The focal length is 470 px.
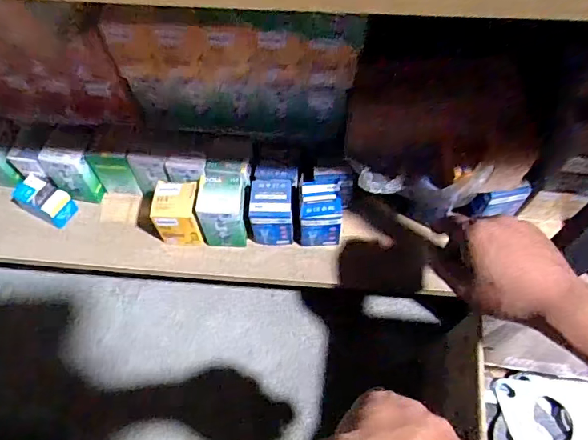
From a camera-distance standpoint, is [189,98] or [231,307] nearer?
[189,98]

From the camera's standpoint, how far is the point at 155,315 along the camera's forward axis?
633 millimetres

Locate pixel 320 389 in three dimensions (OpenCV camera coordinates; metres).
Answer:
(0.033, 0.211, 0.581)

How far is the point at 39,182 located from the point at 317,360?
0.411m

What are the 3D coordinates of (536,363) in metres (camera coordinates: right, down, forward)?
(0.234, 0.139, 0.451)

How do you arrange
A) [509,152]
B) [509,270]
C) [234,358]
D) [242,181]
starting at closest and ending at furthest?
[509,270] → [509,152] → [242,181] → [234,358]

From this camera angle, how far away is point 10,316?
0.641 metres

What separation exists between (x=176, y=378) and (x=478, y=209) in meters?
0.425

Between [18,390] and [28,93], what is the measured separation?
37.3 cm

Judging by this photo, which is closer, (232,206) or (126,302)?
(232,206)

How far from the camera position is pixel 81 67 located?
1.586 feet

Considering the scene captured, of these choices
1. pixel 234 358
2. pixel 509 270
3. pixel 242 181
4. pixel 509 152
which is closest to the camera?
pixel 509 270

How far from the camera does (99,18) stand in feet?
1.386

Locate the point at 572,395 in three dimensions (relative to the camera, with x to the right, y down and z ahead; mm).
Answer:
(324, 204, 542)

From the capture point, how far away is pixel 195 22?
423 millimetres

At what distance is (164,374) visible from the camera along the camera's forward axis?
59.7cm

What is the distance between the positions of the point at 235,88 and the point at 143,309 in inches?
13.12

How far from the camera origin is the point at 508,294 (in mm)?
333

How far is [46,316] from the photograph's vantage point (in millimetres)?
640

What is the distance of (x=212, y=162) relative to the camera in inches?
20.85

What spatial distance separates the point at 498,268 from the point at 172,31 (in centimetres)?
35.0

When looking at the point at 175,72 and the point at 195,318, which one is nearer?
the point at 175,72

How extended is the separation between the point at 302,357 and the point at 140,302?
0.236 metres
